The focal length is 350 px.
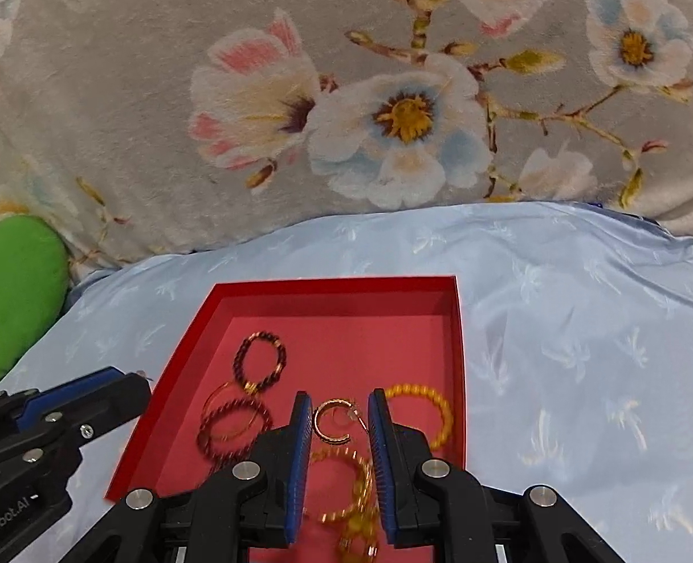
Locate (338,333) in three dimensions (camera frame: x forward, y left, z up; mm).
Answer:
(332, 7, -49)

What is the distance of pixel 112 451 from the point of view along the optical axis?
0.252 m

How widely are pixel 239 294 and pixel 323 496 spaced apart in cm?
21.9

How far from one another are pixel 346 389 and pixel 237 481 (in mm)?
219

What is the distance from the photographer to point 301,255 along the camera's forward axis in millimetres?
403

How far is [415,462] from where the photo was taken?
0.079 metres

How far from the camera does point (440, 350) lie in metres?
0.295

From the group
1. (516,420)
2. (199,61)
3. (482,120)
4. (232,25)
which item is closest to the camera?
(516,420)

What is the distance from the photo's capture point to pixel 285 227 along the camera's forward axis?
509mm

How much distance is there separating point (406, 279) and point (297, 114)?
233 mm

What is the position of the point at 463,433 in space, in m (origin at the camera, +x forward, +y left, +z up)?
(0.187, -0.070, -0.089)

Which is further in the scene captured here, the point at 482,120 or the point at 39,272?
the point at 39,272

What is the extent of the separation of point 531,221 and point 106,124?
0.559 m

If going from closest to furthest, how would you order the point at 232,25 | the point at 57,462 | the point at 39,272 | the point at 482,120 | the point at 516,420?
the point at 57,462
the point at 516,420
the point at 232,25
the point at 482,120
the point at 39,272

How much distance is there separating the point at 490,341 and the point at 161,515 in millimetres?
289

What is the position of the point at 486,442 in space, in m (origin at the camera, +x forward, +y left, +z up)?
(0.222, -0.103, -0.114)

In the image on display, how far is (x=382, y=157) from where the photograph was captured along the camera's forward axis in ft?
1.376

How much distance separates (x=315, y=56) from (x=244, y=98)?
0.095m

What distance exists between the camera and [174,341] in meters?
0.355

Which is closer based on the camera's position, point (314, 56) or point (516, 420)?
point (516, 420)

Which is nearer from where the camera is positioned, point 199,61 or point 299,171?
point 199,61

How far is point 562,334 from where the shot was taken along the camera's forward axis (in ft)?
0.916

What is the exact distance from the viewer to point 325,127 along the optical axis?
0.390m
